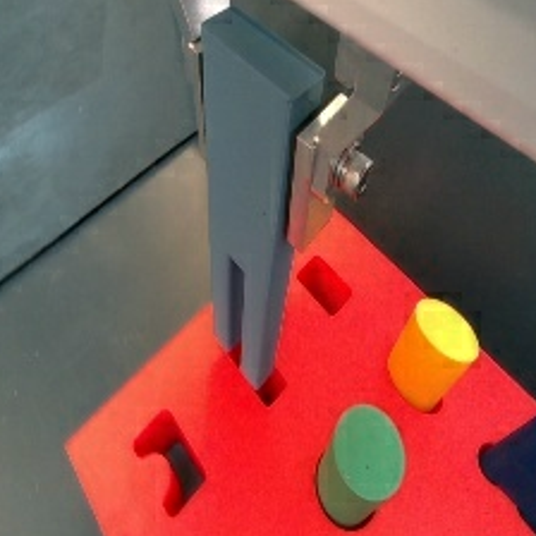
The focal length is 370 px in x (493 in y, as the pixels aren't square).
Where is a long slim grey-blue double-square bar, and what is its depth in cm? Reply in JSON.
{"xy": [259, 92], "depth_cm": 11.2}
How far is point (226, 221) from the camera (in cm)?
16.4
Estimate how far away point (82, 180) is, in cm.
35.9
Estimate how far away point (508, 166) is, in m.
0.245
